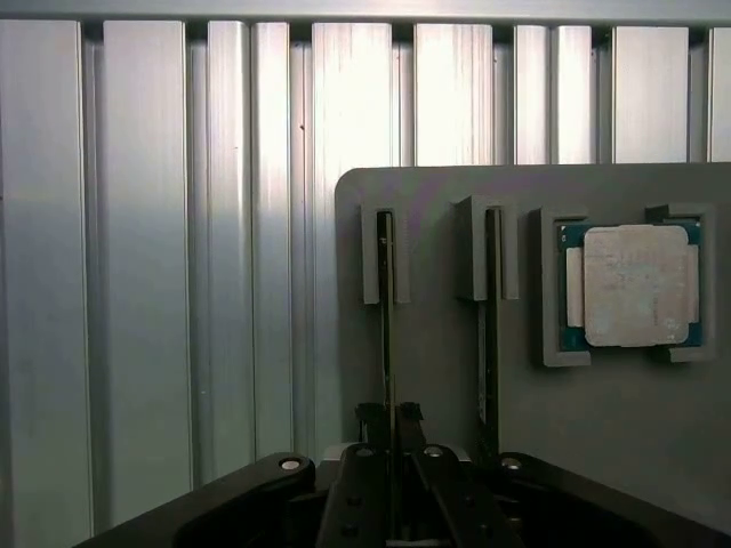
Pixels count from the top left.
- What depth does the camera see the processor located at column 636, row 285 at?
[1] 54.3 cm
[2] 29.0 cm
[3] 8.3 cm
[4] 15.5 cm
- 4
- distance camera point column 725, row 159
[1] 31.3 cm
[2] 55.4 cm
[3] 17.7 cm
- 3
- For this image, determine the depth of point column 717, row 142.
[1] 11.3 cm
[2] 17.7 cm
- 2
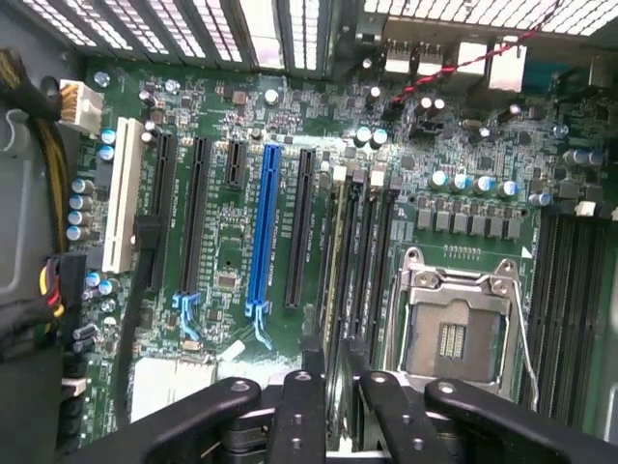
- What depth does the camera see point column 455, row 83 at?
[1] 21.0 cm
[2] 15.0 cm
- 1
- distance camera the ram located at column 336, row 281
[1] 37.7 cm
[2] 22.2 cm
- 2
- For this image, determine the depth of the empty processor socket located at column 455, row 330.
[1] 58.9 cm
[2] 36.2 cm
[3] 22.2 cm
- 3
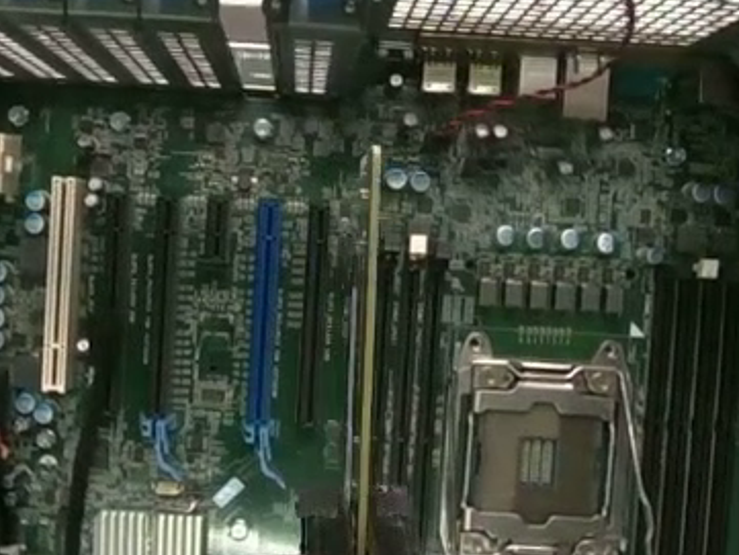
- What depth does the camera see the green motherboard located at column 211, row 320 at?
[1] 15.7 cm
[2] 7.4 cm
[3] 33.0 cm
- 3
- distance camera the silver processor socket located at column 541, row 451
[1] 34.1 cm
[2] 159.4 cm
[3] 344.8 cm
[4] 73.7 cm
- 1
- For this image, determine the depth of point column 21, row 543.
[1] 17.4 cm
[2] 32.7 cm
- 2
